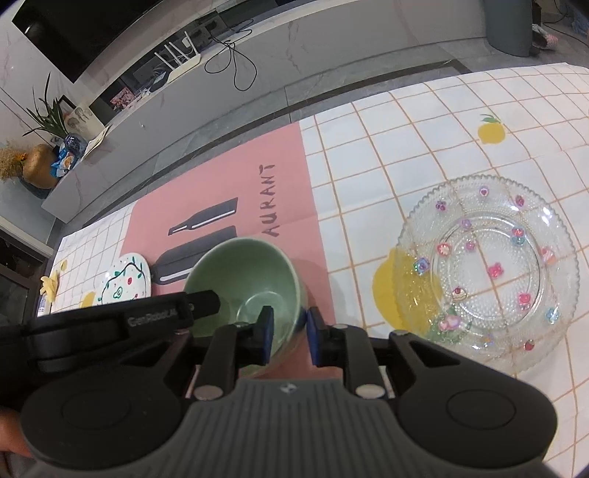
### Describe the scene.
A black gripper is at a pale green cup on a table with a white checked cloth and a pink mat printed with dark utensils. A clear plate holding small colourful beads or charms sits to the right. Behind the table are a grey ledge with cables on it and a plant at the left.

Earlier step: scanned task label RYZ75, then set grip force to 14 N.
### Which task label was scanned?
RYZ75

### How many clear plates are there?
One clear plate

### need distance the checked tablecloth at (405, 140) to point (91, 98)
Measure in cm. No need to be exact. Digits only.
181

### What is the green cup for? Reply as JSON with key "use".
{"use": "holding drinks"}

